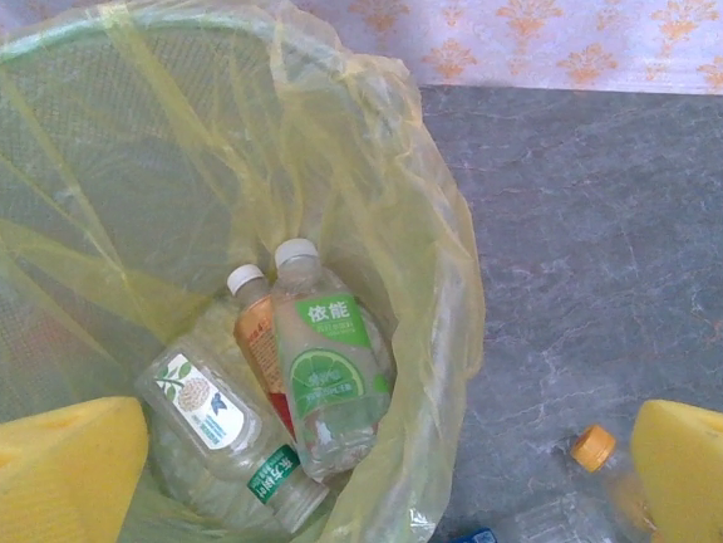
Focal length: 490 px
In a y-up frame laid over the photo, is the y component of the offset vector from the white cap near (245, 273) toward the green label near (284, 460) negative or positive?

Negative.

In the camera's view, which way, left or right, should the white cap near (245, 273) be pushed to move it away from the gripper?

Left.

If you stood beside the camera facing the same way as the lens, which side is the white cap near (245, 273) on, right or left?

Left.

Suppose a person claims the white cap near (245, 273) is closer to the lens than the lime-labelled bottle near (337, 385). Is that person right or wrong?

Wrong.

